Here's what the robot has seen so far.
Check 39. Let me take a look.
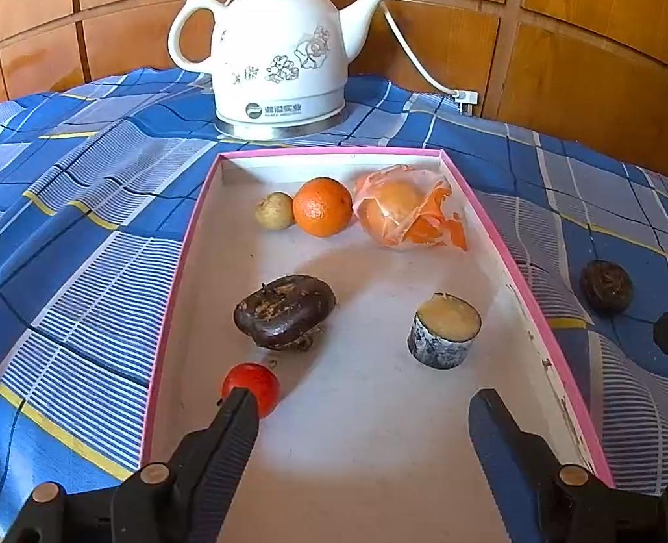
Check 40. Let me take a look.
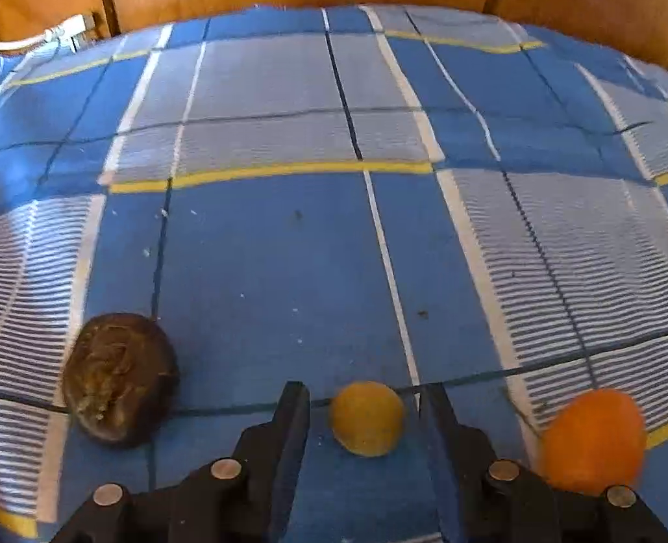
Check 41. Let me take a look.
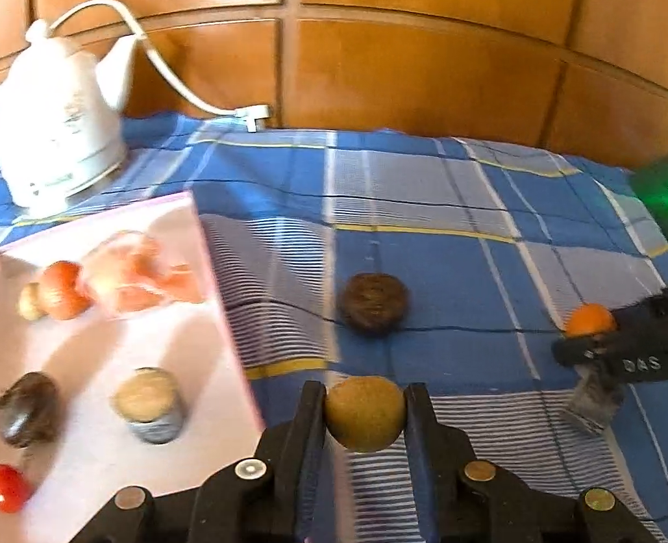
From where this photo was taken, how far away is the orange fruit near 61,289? 21.4 centimetres.
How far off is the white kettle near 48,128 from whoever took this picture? 29.1 centimetres.
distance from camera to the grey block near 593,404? 17.9 centimetres.
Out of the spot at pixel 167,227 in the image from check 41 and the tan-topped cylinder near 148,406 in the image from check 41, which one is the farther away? The spot at pixel 167,227 in the image from check 41.
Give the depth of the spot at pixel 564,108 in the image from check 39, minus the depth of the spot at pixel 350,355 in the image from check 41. 22.9 centimetres.
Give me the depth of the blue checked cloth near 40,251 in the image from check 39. 24.1 centimetres.
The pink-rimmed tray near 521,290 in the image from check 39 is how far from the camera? 20.3 centimetres.
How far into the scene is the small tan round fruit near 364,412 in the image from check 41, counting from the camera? 10.4 centimetres.
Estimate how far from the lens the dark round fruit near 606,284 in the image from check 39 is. 22.8 centimetres.
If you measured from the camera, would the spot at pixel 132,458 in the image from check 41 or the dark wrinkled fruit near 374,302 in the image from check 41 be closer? The spot at pixel 132,458 in the image from check 41.
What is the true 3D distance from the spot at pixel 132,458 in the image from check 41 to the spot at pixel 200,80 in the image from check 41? 46.6 centimetres.
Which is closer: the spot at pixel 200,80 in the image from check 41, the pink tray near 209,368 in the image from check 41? The pink tray near 209,368 in the image from check 41.
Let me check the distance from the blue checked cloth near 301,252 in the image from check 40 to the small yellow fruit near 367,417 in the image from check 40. 7.5 centimetres.
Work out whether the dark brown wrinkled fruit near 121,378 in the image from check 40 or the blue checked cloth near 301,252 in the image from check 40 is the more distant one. The blue checked cloth.
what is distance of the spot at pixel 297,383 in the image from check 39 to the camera 18.9 centimetres.
